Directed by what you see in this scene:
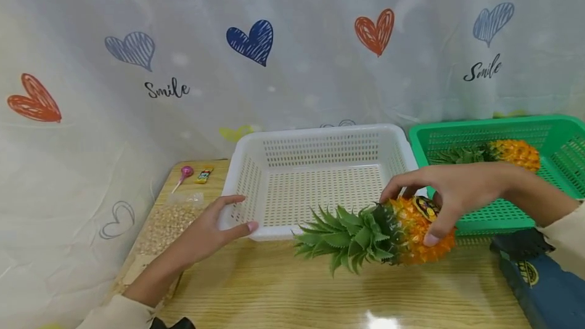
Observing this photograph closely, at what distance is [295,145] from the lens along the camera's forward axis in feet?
2.128

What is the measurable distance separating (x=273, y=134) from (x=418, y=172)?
36.8 cm

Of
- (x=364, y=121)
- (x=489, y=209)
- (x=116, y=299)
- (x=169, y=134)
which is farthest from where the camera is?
(x=169, y=134)

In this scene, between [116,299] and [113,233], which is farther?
[113,233]

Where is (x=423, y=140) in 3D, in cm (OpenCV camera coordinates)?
(27.0, -5.4, 57.3)

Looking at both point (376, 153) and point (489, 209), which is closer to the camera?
point (489, 209)

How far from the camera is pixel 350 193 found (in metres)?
0.614

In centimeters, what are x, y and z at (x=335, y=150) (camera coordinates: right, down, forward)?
(9.6, -3.4, 64.4)

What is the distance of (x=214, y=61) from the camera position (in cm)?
52.6

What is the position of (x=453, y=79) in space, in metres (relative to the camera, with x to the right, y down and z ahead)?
(0.302, -0.176, 0.513)

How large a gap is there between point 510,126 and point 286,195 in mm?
496

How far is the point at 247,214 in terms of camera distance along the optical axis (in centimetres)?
56.8

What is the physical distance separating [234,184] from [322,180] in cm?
19.4

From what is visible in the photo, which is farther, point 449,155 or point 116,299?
point 449,155

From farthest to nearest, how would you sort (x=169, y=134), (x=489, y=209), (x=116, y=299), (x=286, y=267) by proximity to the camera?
(x=169, y=134)
(x=286, y=267)
(x=489, y=209)
(x=116, y=299)

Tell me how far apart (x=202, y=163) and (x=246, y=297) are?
0.376m

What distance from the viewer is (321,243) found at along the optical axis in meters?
0.328

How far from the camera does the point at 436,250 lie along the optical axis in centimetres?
33.5

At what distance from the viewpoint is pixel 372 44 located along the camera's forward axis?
18.29 inches

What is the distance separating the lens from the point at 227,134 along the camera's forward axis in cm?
67.4

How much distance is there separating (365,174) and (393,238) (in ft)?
1.040

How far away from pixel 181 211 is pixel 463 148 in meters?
0.581

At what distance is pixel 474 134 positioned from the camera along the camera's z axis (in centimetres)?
57.3
